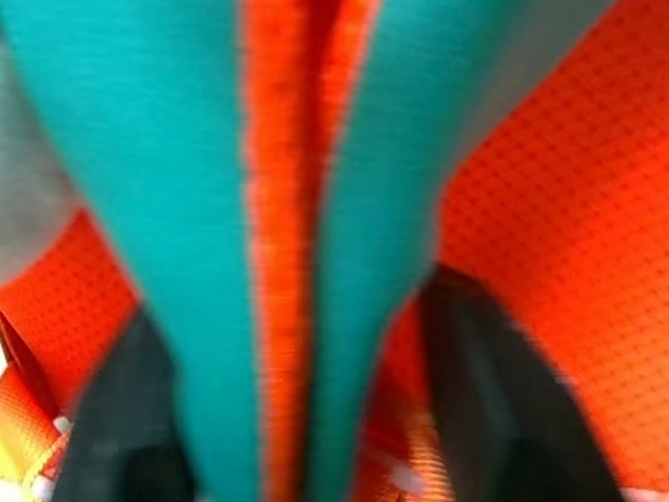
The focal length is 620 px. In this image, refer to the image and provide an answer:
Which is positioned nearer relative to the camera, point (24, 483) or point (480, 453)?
point (480, 453)

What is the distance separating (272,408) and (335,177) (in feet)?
0.094

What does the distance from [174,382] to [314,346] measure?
0.021 meters

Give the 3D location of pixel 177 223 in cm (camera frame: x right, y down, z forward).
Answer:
(-1.7, -0.3, 6.6)

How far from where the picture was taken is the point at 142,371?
8.2 centimetres

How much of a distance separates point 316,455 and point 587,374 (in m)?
0.083

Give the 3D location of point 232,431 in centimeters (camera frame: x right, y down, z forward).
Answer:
(-1.3, 2.2, 7.6)

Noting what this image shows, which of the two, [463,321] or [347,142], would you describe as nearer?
[347,142]

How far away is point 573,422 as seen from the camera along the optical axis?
8.1 centimetres

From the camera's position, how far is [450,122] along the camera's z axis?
65mm

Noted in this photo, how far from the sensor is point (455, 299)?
10.5 cm

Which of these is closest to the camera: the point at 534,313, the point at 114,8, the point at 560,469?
the point at 114,8

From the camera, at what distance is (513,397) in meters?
0.085

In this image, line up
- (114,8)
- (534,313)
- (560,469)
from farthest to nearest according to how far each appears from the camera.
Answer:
(534,313)
(560,469)
(114,8)

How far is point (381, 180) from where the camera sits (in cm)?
6.4

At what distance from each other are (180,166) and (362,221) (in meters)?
0.020

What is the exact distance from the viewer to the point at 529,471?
8.0 centimetres

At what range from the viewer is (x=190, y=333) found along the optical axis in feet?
0.238

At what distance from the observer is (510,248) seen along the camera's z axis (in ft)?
0.446

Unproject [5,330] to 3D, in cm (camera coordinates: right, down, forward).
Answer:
(-8.8, 2.1, 15.8)

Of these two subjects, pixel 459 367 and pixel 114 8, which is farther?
pixel 459 367
